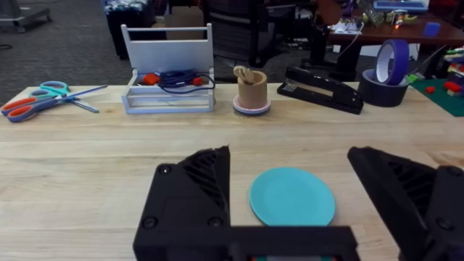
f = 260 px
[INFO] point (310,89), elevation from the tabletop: 2.3 cm
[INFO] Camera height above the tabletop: 29.5 cm
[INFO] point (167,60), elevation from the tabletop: 7.6 cm
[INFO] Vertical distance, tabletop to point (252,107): 1.7 cm
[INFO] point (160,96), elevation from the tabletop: 2.8 cm
